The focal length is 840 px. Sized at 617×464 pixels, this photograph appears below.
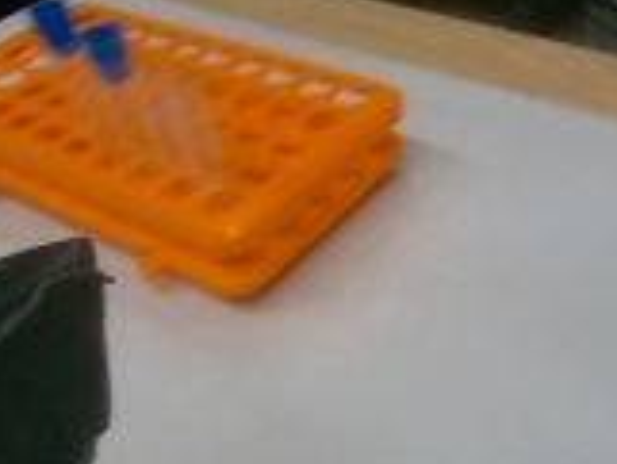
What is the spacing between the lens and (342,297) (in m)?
0.36

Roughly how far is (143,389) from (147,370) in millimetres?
10

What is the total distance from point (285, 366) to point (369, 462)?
0.06 meters

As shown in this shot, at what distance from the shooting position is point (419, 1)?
5.539 ft

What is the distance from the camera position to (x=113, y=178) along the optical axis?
1.215 ft

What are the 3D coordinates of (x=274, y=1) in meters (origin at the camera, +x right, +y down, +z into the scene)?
(-0.024, -0.176, 0.646)

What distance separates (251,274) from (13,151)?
0.462 feet

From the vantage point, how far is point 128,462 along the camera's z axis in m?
0.31

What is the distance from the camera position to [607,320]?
32.0 cm

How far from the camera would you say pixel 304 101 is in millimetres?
397

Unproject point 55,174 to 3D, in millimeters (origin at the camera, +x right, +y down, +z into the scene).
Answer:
(-113, -26, 396)

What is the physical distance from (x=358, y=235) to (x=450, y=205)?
0.05 m

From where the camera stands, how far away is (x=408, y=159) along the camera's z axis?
427 mm

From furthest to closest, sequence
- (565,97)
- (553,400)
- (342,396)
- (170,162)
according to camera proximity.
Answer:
(565,97), (170,162), (342,396), (553,400)

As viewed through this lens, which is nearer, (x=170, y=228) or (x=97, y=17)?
(x=170, y=228)

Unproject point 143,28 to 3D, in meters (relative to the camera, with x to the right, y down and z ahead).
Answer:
(-0.091, -0.115, 0.488)

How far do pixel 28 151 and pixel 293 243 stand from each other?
13.6 centimetres

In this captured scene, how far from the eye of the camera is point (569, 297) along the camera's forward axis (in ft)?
1.09

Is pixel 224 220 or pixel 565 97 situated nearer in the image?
pixel 224 220

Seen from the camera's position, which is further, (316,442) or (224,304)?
(224,304)

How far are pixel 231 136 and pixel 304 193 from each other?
0.168 feet

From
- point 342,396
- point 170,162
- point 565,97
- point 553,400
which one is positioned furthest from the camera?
point 565,97

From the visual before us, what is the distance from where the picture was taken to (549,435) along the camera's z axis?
28.5 cm
